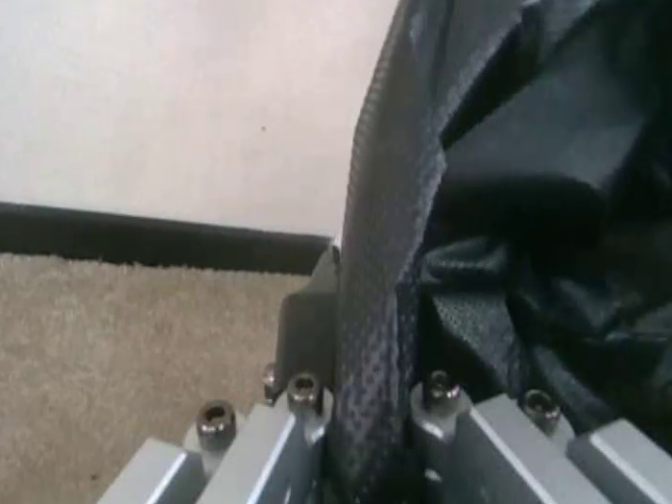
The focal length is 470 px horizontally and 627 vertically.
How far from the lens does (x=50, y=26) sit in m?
0.392

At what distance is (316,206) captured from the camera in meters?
0.601

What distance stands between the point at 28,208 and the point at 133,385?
189mm

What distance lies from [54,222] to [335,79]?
1.112 ft

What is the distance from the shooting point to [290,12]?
439 mm

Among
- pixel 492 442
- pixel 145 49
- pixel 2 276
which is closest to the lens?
pixel 492 442

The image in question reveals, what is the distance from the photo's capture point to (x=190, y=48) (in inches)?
17.17

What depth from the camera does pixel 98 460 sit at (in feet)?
1.452

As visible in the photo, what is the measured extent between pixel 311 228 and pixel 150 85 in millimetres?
251

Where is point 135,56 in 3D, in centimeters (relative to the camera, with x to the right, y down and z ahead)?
(-18.9, -13.9, 42.7)

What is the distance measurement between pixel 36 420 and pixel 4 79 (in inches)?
9.66

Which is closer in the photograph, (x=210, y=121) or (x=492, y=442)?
(x=492, y=442)

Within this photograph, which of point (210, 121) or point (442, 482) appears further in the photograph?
point (210, 121)

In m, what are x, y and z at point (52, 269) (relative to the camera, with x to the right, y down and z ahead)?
(-0.332, 0.015, 0.527)

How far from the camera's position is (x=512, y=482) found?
80 millimetres

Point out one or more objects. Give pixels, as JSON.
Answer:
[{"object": "film", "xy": [375, 354]}]

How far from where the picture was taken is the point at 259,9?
0.429 meters

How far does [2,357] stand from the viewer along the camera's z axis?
457 mm
